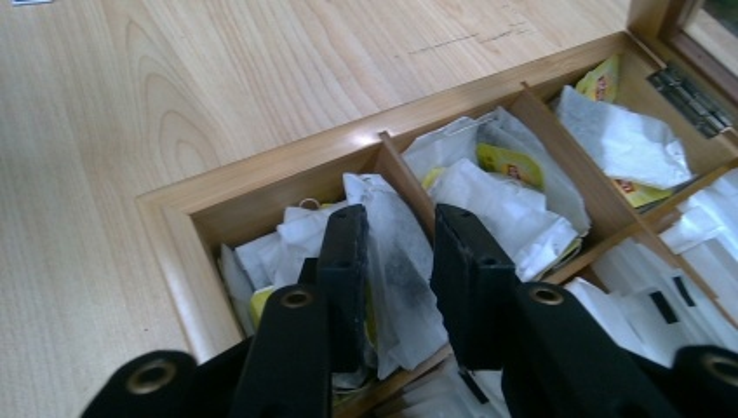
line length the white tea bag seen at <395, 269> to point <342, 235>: 2.1 cm.
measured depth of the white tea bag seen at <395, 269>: 9.8 cm.
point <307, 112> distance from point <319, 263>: 16.7 cm.
